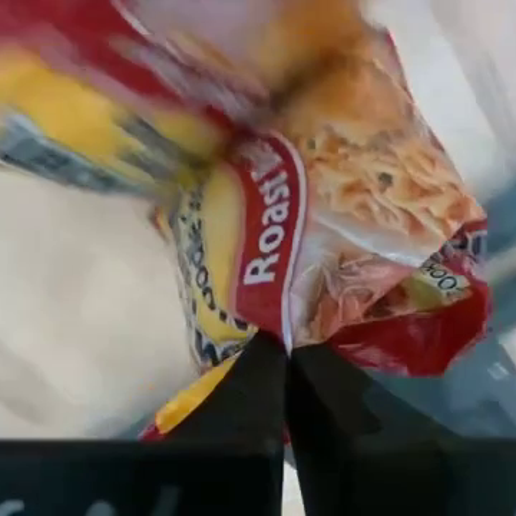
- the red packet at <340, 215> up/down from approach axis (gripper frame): up 2.6 centimeters
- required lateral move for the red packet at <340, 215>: right
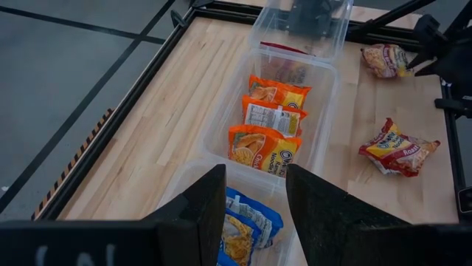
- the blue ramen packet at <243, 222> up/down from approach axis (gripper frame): down 18.7 centimeters
